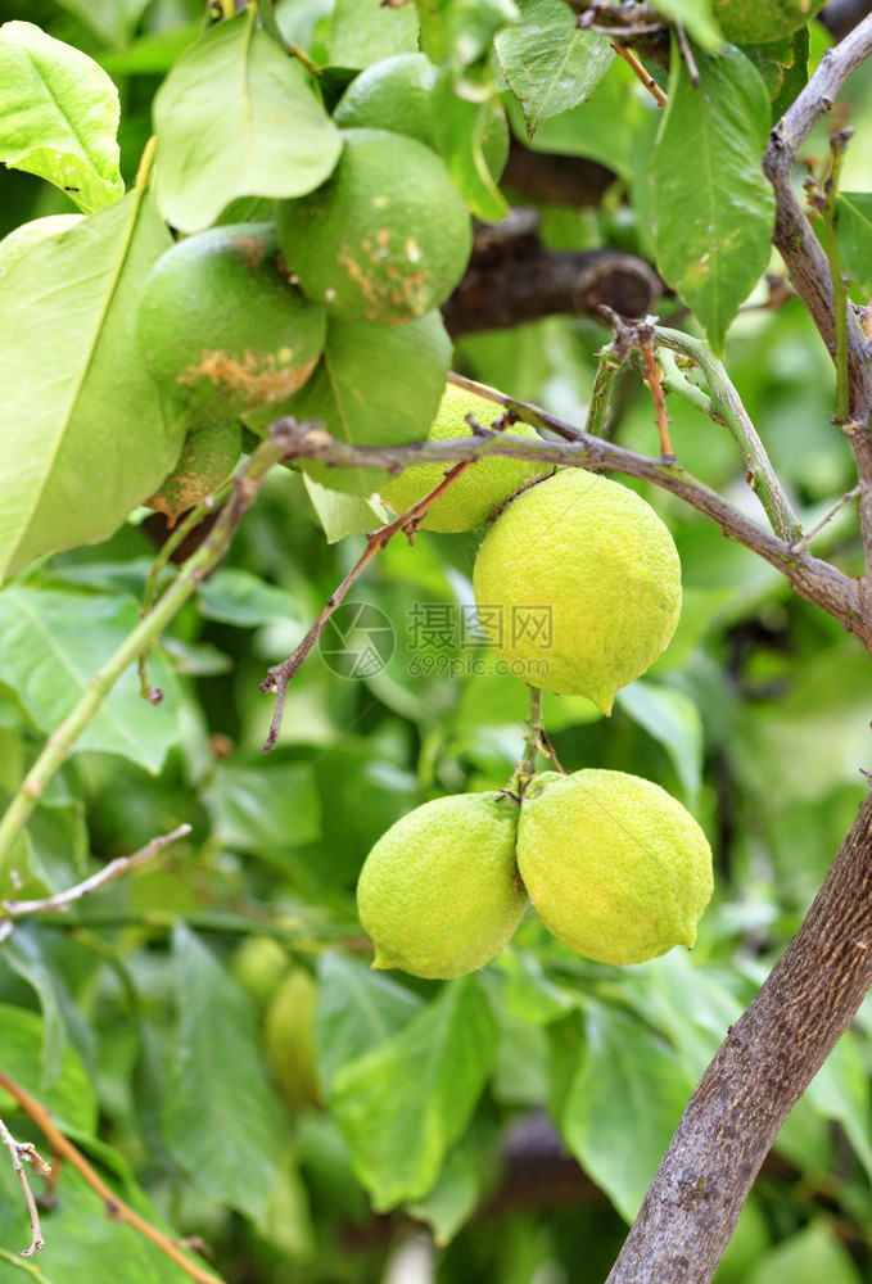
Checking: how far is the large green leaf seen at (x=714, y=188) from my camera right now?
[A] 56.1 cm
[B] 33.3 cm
[A]
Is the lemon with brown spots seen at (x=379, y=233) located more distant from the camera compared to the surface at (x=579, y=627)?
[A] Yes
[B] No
[B]
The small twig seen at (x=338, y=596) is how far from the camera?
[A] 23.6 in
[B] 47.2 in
[A]
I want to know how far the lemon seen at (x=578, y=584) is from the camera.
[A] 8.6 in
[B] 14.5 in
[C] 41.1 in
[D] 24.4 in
[D]
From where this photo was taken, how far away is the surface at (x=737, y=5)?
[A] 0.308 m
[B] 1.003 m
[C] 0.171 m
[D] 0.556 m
[D]
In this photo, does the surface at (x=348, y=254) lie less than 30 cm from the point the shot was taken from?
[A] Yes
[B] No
[B]
